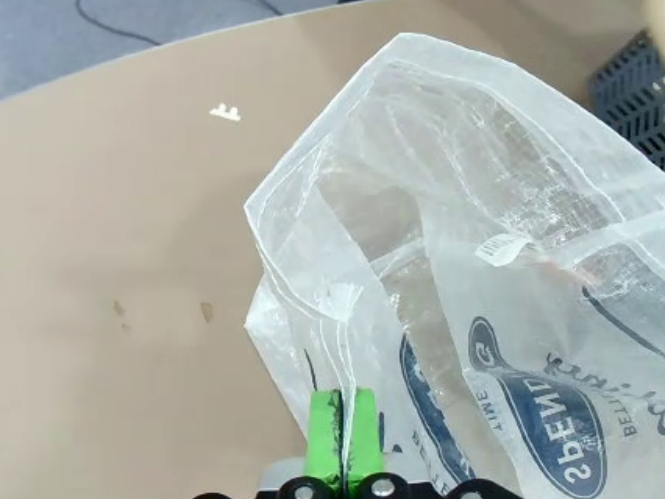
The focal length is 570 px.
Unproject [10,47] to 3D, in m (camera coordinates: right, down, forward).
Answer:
(-0.828, -0.521, 1.226)

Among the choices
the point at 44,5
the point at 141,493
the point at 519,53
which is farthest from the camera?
the point at 44,5

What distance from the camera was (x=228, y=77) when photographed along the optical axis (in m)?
0.386

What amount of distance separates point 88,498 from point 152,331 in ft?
0.416

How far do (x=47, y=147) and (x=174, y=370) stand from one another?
180 millimetres

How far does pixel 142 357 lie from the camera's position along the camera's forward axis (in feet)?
1.168

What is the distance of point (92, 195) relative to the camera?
363 millimetres

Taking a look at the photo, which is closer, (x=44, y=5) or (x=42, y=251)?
(x=42, y=251)

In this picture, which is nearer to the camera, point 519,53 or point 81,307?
point 81,307

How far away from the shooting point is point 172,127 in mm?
376

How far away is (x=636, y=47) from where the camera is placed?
14.21 inches

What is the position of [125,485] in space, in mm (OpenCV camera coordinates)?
(-142, 157, 343)

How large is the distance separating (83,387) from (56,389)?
0.065ft

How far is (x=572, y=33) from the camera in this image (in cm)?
43.6

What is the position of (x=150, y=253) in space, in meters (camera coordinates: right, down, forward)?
(-0.121, 0.002, 0.365)

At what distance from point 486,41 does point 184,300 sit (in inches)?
11.89

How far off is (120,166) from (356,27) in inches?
7.83

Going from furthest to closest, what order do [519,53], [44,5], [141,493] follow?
[44,5] > [519,53] > [141,493]

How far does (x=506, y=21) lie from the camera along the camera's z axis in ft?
1.399

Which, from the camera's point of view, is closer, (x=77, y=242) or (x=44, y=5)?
(x=77, y=242)

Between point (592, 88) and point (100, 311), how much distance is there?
418 mm

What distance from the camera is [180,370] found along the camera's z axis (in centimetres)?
35.8

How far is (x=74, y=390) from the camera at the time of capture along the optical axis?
0.346 metres
